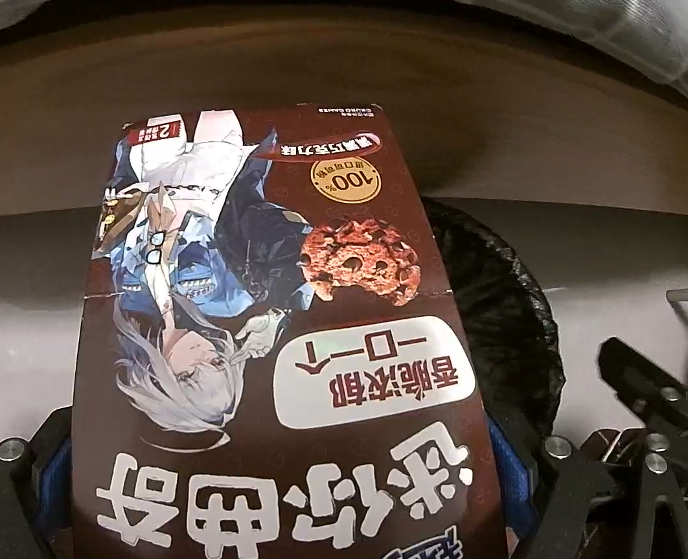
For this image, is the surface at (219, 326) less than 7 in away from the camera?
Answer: yes
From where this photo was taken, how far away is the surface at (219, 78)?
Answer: It's roughly 5.3 in from the lens.
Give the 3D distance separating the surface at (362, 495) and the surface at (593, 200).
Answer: About 13.6 in apart.
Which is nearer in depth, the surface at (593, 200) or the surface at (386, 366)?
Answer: Going with the surface at (386, 366).
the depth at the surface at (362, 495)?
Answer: About 2.7 in.
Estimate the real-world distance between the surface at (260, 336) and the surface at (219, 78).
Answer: Looks like 4.3 in.
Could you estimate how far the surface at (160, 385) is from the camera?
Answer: 2.9 in from the camera.
